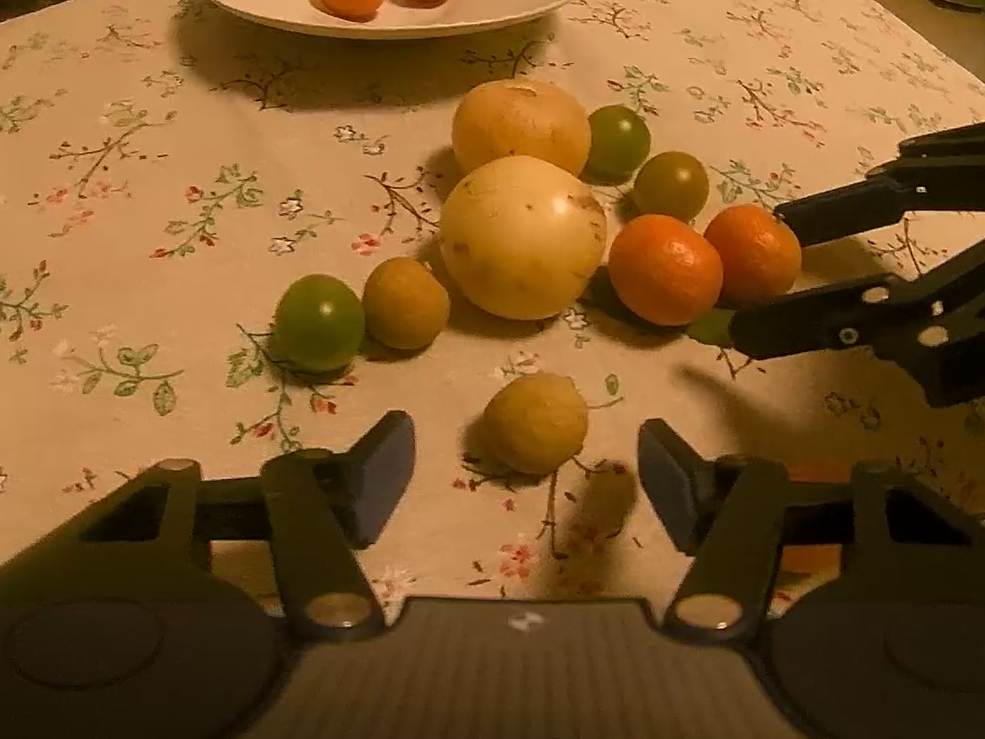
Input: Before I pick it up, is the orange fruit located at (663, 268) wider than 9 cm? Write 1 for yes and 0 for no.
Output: 0
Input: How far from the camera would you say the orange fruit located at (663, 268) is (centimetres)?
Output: 18.9
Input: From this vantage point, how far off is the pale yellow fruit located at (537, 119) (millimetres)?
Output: 211
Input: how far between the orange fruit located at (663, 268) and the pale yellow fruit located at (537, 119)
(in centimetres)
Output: 6.8
